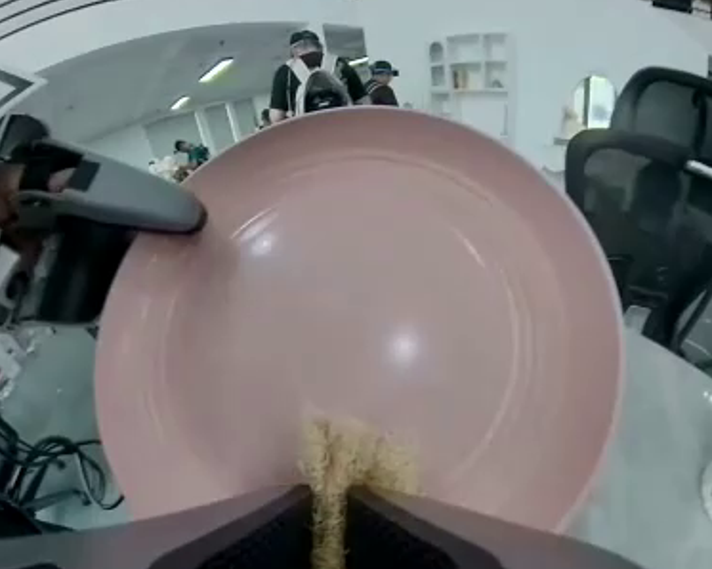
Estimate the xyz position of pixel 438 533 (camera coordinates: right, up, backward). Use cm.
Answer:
(2.4, -6.5, -5.8)

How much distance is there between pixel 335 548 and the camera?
0.081 m

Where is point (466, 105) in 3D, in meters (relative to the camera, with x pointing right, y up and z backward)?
(1.247, 2.044, -3.034)

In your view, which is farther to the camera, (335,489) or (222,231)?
(222,231)

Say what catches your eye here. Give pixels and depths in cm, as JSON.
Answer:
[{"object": "thin tan sponge", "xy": [338, 514], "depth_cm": 8.5}]

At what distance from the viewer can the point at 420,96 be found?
3286 mm

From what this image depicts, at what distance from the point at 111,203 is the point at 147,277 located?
4.7 cm

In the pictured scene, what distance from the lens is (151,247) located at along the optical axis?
148mm

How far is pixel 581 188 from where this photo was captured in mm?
519

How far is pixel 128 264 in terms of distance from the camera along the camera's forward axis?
0.468ft

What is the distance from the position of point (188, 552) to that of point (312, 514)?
55mm

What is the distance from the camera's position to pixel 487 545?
5.1 cm

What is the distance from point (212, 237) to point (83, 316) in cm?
10.0

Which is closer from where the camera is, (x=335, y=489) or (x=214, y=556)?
(x=214, y=556)

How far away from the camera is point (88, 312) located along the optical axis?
14.0 centimetres

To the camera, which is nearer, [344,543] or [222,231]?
[344,543]

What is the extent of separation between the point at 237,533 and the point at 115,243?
17.8 centimetres

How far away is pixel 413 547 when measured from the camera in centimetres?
5.7
